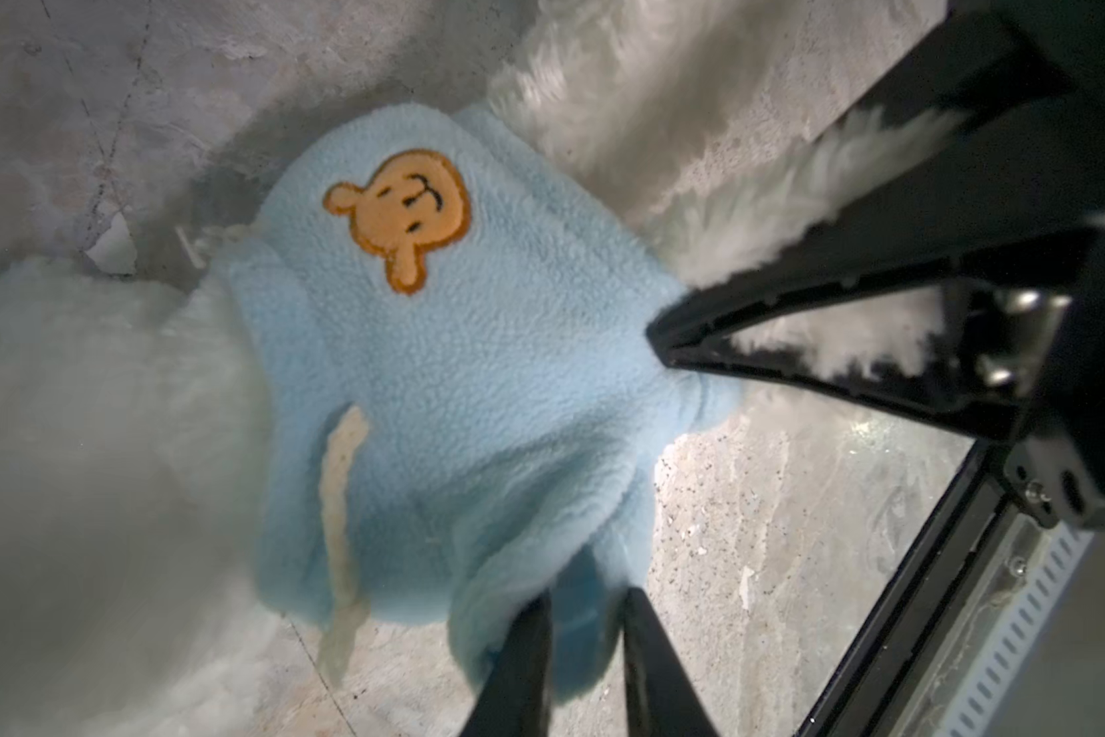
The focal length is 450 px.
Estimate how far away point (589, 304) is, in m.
0.10
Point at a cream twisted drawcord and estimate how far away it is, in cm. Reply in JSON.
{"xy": [348, 436], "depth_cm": 9.8}
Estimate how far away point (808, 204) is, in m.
0.08
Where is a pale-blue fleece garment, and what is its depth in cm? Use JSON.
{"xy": [508, 380], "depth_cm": 10.0}
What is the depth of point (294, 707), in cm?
18.8
